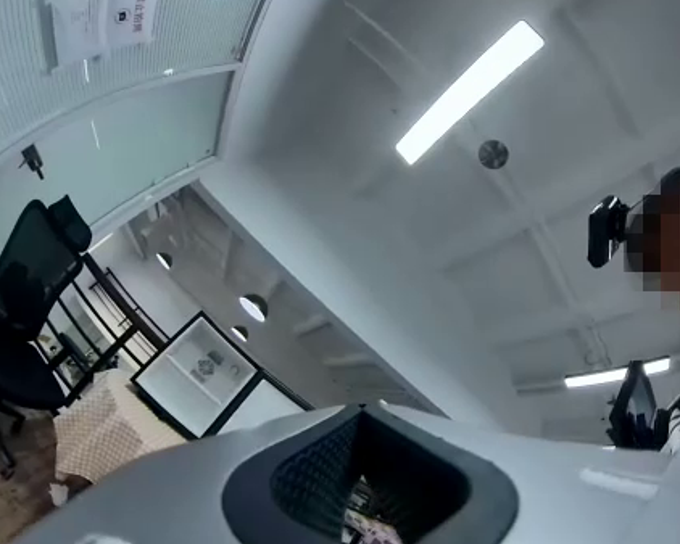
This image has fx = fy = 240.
Relative to the camera, the surface at [498, 416] sits at a depth of two hundred eighty-seven centimetres.
Checking the surface at [208, 98] against the surface at [311, 198], the one with less depth is the surface at [208, 98].
The surface at [547, 279] is at a depth of two hundred thirty-three centimetres.
